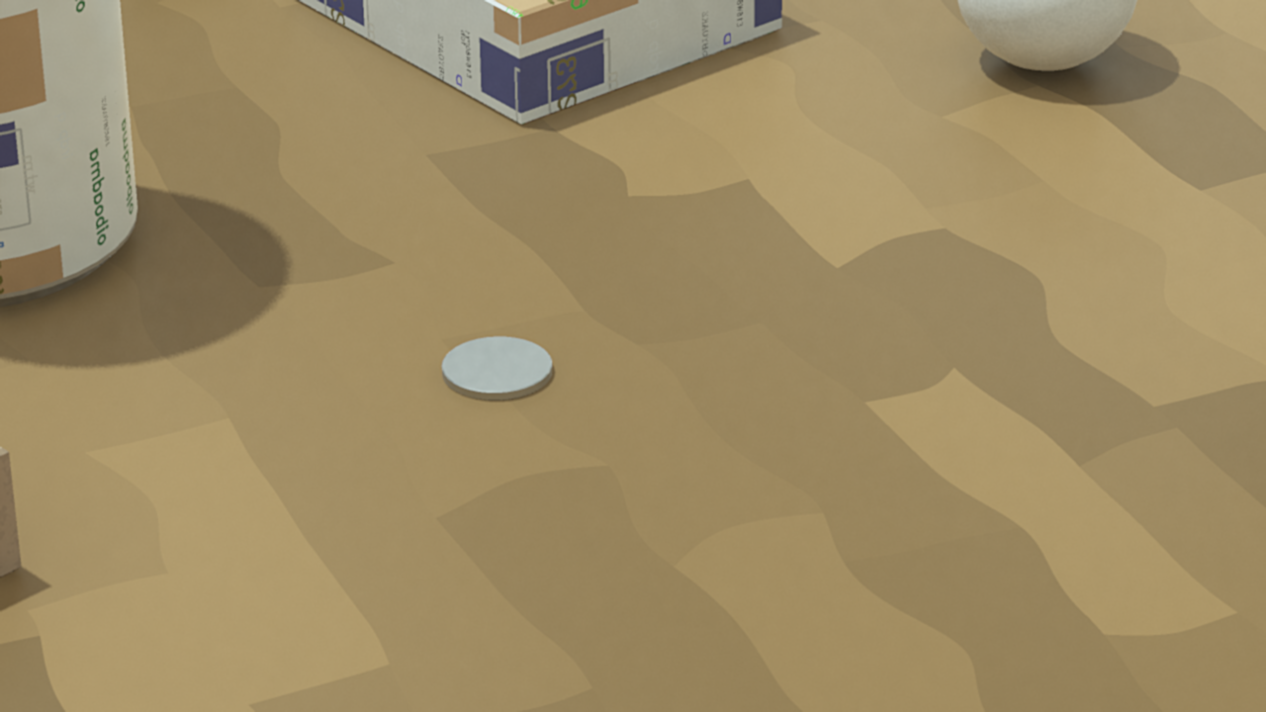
The distance between the camera and the coin seen at <497, 368> comes out to 28.0 in.
From the viewpoint of this photo, point <83, 224> is 29.0 in away.
Point <1001, 120> and the coin seen at <497, 368> are 5.8 in apart.
distance from point <796, 592> to point <516, 128> is roughly 7.3 in
As for point <343, 45> and point <796, 592>, the farther away is point <343, 45>.
